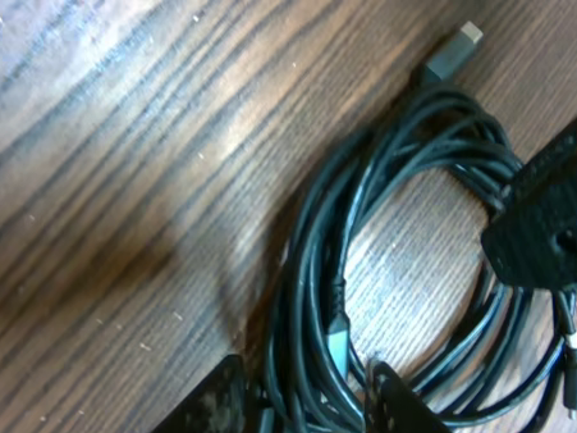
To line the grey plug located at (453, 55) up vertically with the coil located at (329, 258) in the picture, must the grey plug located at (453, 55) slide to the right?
no
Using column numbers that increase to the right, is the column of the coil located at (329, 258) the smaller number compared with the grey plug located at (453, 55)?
yes
